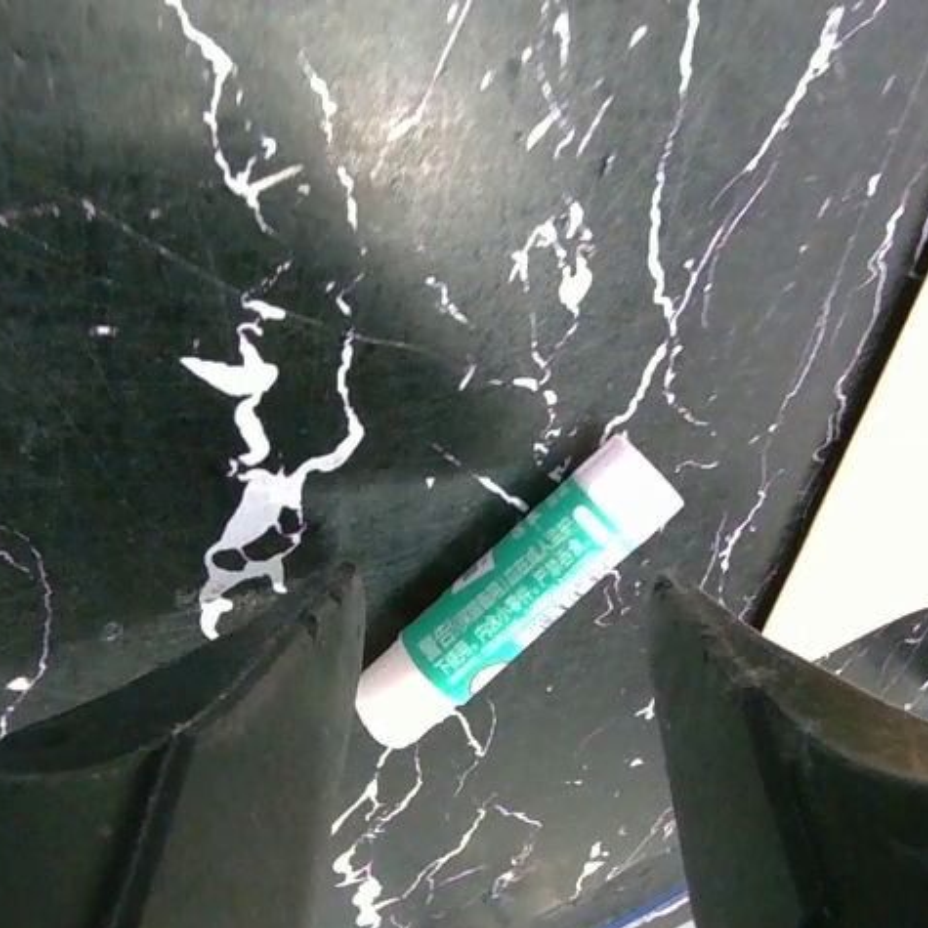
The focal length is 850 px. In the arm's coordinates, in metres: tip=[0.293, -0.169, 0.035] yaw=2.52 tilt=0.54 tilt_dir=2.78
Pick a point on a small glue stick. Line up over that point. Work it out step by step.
Small glue stick: pixel (612, 503)
Where the gripper would land: (451, 510)
Error right in the picture ≈ 0.029 m
Error up in the picture ≈ 0.000 m
Picture right, in the arm's axes = (cos(yaw), sin(yaw)) = (cos(2.52), sin(2.52)) = (-0.813, 0.582)
Picture up, in the arm's axes = (-sin(yaw), cos(yaw)) = (-0.582, -0.813)
Move = error right × picture right + error up × picture up = 0.029 × (-0.813, 0.582) + 0.000 × (-0.582, -0.813) = (-0.024, 0.017) m
Goal = tip + move = (0.293, -0.169) + (-0.024, 0.017) = (0.269, -0.152) m
Distance to move = √((-0.024)² + 0.017²) = 0.029 m
Lined up before moving (within 0.02 m)? 0.029 ≥ 0.02, so no
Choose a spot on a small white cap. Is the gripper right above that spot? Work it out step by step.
Small white cap: pixel (405, 704)
Where the gripper would land: (451, 510)
Error right in the picture ≈ -0.018 m
Error up in the picture ≈ -0.036 m
Picture right, in the arm's axes = (cos(yaw), sin(yaw)) = (cos(2.52), sin(2.52)) = (-0.813, 0.582)
Picture up, in the arm's axes = (-sin(yaw), cos(yaw)) = (-0.582, -0.813)
Move = error right × picture right + error up × picture up = -0.018 × (-0.813, 0.582) + (-0.036) × (-0.582, -0.813) = (0.036, 0.019) m
Goal = tip + move = (0.293, -0.169) + (0.036, 0.019) = (0.329, -0.150) m
Distance to move = √(0.036² + 0.019²) = 0.041 m
Lined up (within 0.02 m)? 0.041 ≥ 0.02, so no
